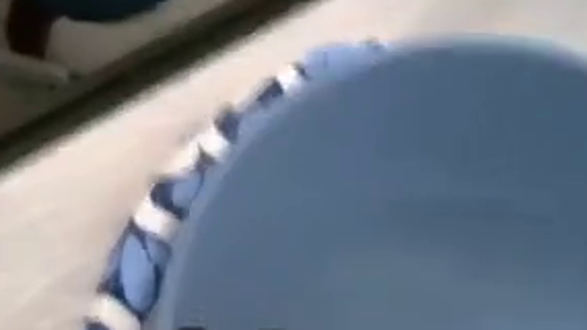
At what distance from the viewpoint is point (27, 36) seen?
0.993 meters

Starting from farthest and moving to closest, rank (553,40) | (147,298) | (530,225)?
(553,40) → (530,225) → (147,298)

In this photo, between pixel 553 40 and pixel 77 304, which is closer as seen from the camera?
pixel 77 304

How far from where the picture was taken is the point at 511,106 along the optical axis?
0.190m

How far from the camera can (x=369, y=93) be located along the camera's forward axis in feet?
0.584

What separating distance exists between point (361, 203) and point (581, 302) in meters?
0.071

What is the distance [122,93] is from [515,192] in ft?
0.441

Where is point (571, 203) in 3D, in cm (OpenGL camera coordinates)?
(7.6, -1.2, -20.2)

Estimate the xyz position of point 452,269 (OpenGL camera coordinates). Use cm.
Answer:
(4.7, -3.2, -21.2)

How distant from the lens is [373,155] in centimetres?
19.1

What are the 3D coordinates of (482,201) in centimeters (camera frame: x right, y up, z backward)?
(5.3, -1.1, -20.5)

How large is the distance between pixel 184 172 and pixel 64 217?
0.074 metres

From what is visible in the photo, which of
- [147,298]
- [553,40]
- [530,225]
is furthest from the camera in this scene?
[553,40]

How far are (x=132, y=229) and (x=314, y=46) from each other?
5.29 inches

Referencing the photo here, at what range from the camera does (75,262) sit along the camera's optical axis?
0.213 m

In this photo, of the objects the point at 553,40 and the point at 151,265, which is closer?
the point at 151,265

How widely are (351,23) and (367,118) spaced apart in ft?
0.346

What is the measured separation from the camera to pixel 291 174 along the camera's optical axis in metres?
0.178

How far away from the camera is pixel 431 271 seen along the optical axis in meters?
0.211

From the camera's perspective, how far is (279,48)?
26.5cm

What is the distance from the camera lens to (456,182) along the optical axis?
0.202 m

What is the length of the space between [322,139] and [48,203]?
0.100 m

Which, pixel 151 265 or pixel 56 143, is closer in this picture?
pixel 151 265
